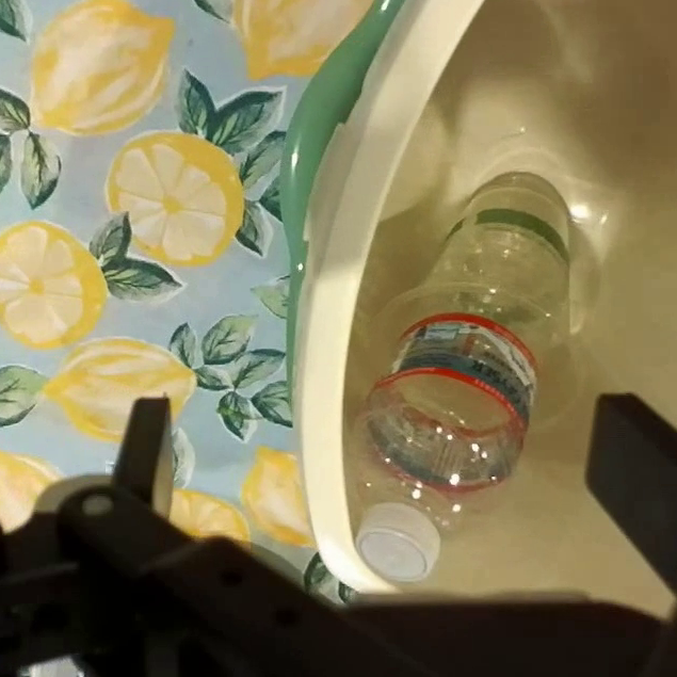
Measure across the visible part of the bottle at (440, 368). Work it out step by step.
Real size ≈ 6.1 cm
Endpoints: (390, 349), (532, 405)
Apparent size = √((532 − 390)² + (405 − 349)²) = 153 px
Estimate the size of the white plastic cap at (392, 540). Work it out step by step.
Real size ≈ 2.9 cm
Endpoints: (358, 529), (437, 555)
Apparent size = √((437 − 358)² + (555 − 529)²) = 83 px
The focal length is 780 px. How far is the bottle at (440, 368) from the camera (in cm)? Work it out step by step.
Depth = focal length × real size ÷ apparent size = 780 × 6.1 ÷ 153 = 31.1 cm
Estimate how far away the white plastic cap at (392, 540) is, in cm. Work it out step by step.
Depth = focal length × real size ÷ apparent size = 780 × 2.9 ÷ 83 = 27.3 cm
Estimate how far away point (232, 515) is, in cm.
53.5
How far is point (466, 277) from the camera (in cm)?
36.8
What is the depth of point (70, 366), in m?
0.496
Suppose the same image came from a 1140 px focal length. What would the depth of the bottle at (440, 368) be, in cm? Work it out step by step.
Depth = focal length × real size ÷ apparent size = 1140 × 6.1 ÷ 153 = 45.5 cm
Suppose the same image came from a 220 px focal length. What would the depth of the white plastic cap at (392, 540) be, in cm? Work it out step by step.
Depth = focal length × real size ÷ apparent size = 220 × 2.9 ÷ 83 = 7.7 cm
